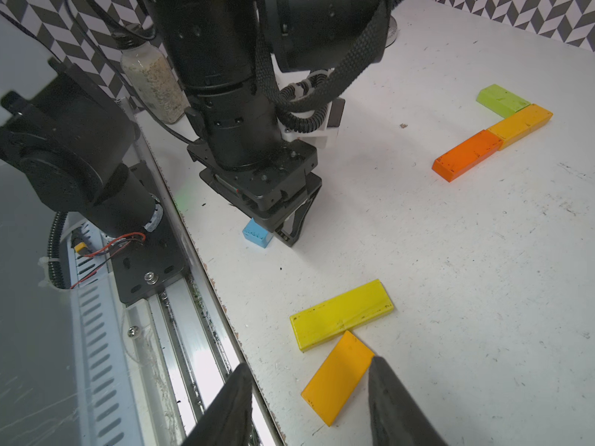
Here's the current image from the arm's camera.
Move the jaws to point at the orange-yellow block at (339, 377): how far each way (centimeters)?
3.2 right, 9.3 down
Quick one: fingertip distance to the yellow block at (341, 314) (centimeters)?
13.2
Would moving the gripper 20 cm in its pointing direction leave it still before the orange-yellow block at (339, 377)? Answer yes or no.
No
